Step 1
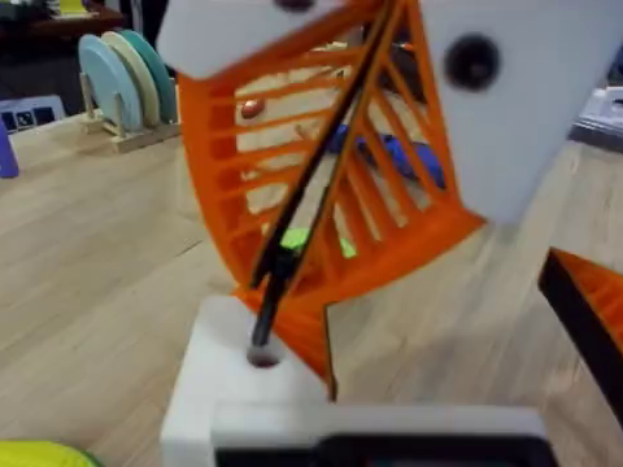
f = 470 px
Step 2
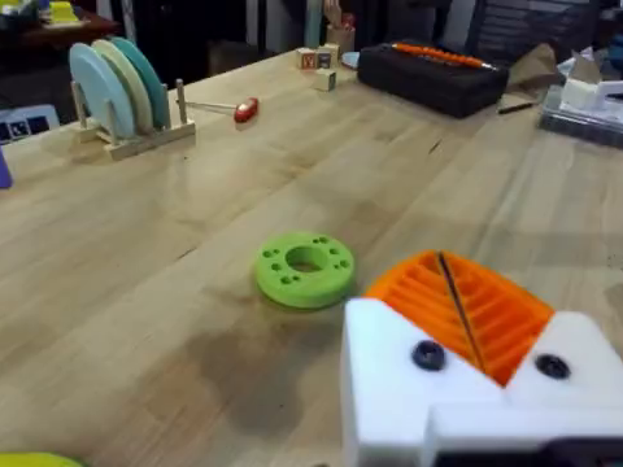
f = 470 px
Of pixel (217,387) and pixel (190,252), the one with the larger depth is pixel (190,252).
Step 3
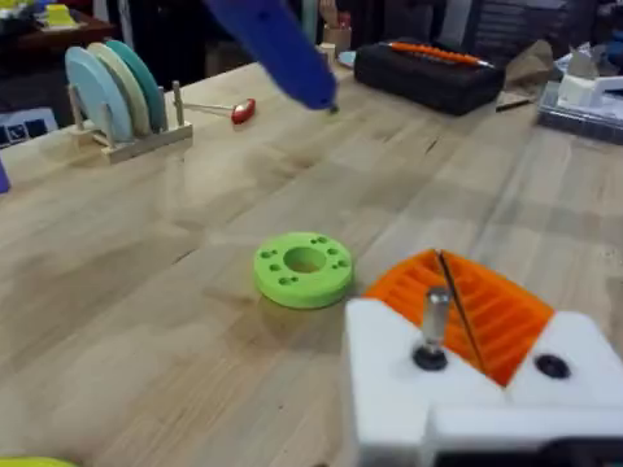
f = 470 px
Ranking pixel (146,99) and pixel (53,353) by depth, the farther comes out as pixel (146,99).
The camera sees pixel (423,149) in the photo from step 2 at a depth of 0.678 m.
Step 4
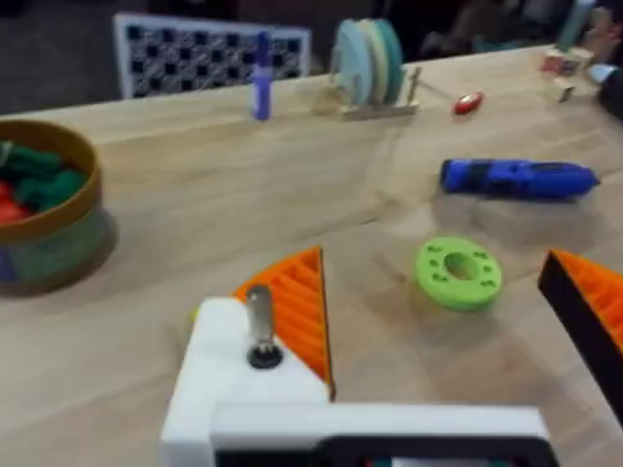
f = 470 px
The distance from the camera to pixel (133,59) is 1.589 m.
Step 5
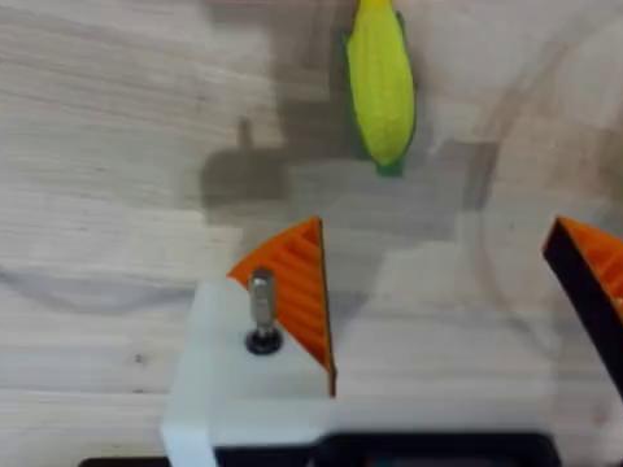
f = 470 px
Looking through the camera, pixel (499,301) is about 0.344 m away.
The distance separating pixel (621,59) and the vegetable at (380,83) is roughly 0.176 m.
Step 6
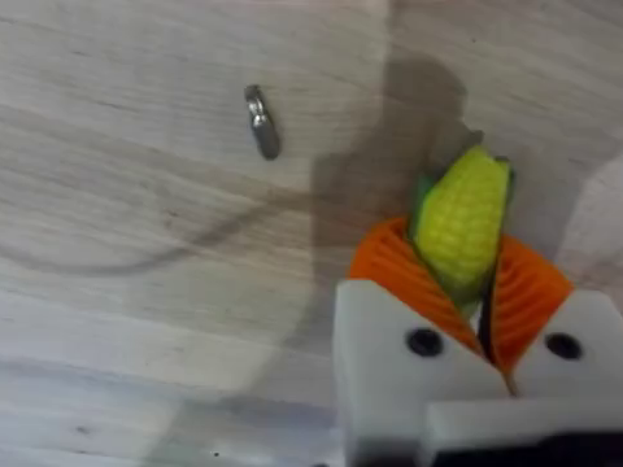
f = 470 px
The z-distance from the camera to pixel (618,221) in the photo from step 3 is 0.552 m.
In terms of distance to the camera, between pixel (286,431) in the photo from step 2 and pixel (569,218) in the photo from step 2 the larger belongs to pixel (569,218) in the photo from step 2.
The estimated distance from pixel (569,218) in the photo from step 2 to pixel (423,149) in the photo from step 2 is 0.217 m.
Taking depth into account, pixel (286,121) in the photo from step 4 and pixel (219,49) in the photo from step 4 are 1.094 m apart.
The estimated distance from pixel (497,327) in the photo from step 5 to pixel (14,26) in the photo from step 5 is 0.356 m.
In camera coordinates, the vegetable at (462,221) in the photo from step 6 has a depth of 0.170 m.
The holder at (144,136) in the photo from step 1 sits 0.595 m from the camera.
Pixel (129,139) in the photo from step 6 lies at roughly 0.175 m from the camera.
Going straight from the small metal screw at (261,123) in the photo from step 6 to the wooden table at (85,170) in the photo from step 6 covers 0.070 m.
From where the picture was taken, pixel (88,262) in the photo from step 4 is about 0.442 m away.
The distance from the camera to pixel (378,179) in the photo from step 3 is 0.593 m.
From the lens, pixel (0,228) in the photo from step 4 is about 0.361 m away.
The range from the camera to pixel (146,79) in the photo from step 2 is 0.569 m.
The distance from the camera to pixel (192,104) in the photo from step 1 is 0.138 m.
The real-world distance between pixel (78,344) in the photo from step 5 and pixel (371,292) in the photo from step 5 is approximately 0.192 m.
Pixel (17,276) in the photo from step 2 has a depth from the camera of 0.406 m.
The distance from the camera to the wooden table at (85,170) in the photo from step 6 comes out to 0.181 m.
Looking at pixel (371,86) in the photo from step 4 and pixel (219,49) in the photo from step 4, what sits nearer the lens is pixel (371,86) in the photo from step 4.
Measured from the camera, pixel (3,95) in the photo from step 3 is 1.402 m away.
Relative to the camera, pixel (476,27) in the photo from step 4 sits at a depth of 2.638 m.
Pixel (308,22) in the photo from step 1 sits 0.119 m from the camera.
